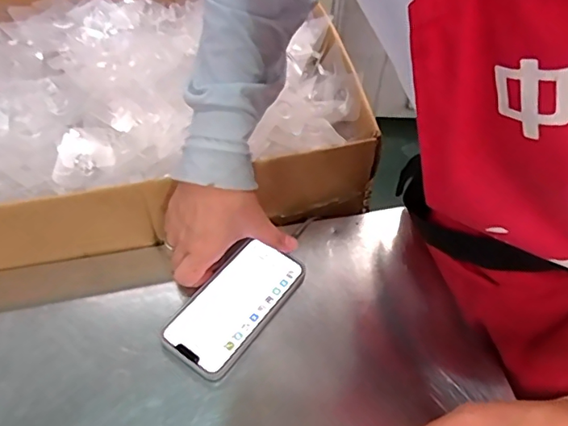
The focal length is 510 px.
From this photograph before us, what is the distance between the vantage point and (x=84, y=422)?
450 mm

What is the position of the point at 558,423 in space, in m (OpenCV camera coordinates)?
(0.149, 0.115, 0.269)

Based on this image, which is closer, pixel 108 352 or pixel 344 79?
pixel 108 352

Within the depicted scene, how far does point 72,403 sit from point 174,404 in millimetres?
88

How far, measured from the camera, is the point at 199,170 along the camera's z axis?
443 millimetres

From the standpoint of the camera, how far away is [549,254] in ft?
0.953

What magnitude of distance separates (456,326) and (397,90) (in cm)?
124.9

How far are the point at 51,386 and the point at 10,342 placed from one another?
0.204 ft

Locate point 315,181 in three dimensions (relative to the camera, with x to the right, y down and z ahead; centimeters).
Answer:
(3.5, -3.5, 55.3)

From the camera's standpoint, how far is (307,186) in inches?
21.83

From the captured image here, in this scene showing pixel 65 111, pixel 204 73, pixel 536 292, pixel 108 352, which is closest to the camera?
pixel 536 292

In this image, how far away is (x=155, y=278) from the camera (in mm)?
592

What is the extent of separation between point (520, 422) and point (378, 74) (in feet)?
4.661

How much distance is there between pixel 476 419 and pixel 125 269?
409 millimetres

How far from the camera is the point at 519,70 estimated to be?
0.735ft

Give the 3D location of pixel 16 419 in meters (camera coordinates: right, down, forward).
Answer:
(-0.227, 0.176, 0.452)

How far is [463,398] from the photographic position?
1.554 ft

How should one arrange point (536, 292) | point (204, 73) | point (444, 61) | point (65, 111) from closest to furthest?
point (444, 61), point (536, 292), point (204, 73), point (65, 111)

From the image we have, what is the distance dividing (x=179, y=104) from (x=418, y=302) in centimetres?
36.7

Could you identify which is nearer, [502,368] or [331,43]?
[502,368]

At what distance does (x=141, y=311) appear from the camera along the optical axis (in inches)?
20.46

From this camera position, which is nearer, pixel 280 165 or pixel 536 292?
pixel 536 292

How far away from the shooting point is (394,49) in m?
0.290
